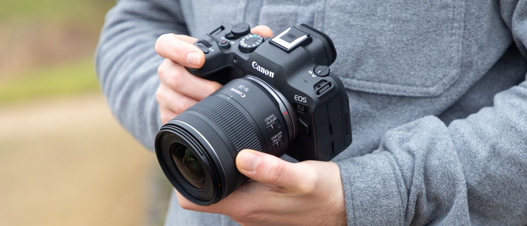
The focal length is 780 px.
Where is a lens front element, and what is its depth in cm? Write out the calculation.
Pixel: (188, 165)
Endpoints: (173, 143), (203, 187)
Span in pixels = √((203 − 173)² + (187 − 143)²) = 53 px
Actual span ≈ 4.5 cm
Distance = focal length × actual span ÷ span in pixels = 780 × 4.5 ÷ 53 = 66.2 cm
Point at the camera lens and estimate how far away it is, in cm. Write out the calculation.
Pixel: (224, 138)
Endpoints: (167, 176), (283, 95)
Span in pixels = √((283 − 167)² + (176 − 95)²) = 141 px
Actual span ≈ 11.8 cm
Distance = focal length × actual span ÷ span in pixels = 780 × 11.8 ÷ 141 = 65.3 cm
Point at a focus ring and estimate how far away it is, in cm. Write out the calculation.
Pixel: (217, 147)
Endpoints: (186, 111), (237, 182)
Span in pixels = √((237 − 186)² + (182 − 111)²) = 87 px
Actual span ≈ 6.9 cm
Distance = focal length × actual span ÷ span in pixels = 780 × 6.9 ÷ 87 = 61.9 cm
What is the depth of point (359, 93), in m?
0.708
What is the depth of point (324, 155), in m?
0.677
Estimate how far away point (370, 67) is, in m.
0.693
